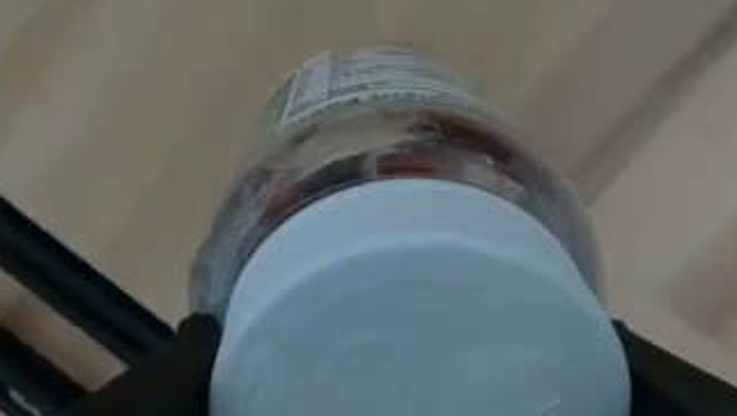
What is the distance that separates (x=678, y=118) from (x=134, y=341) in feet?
0.722

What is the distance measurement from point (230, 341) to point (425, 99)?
0.164ft

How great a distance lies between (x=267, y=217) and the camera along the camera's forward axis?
0.097 m

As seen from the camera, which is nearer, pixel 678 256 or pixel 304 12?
pixel 304 12

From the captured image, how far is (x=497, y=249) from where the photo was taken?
0.260ft

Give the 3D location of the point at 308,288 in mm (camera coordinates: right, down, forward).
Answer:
(-6, 9, 79)

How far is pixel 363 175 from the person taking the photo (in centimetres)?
9.4

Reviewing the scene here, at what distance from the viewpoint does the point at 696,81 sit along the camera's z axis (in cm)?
26.7

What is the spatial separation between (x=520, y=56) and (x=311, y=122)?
0.129 m

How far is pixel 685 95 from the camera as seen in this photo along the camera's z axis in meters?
0.268

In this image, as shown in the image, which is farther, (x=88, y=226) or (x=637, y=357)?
(x=88, y=226)

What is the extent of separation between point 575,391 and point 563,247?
0.061 ft

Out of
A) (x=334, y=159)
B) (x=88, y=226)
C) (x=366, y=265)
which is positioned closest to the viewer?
(x=366, y=265)

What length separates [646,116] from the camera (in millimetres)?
271

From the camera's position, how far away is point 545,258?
83mm

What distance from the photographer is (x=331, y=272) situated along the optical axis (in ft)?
0.258

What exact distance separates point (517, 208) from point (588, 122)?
0.194 metres

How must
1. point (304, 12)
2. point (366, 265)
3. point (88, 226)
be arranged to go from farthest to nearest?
point (88, 226), point (304, 12), point (366, 265)

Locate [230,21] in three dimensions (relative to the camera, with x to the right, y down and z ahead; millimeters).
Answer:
(-43, -57, 231)

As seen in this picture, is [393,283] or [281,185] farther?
[281,185]

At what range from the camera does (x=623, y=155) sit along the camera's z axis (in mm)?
275

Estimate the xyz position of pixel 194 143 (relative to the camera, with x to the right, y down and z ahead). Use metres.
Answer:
(-0.057, -0.021, 0.240)
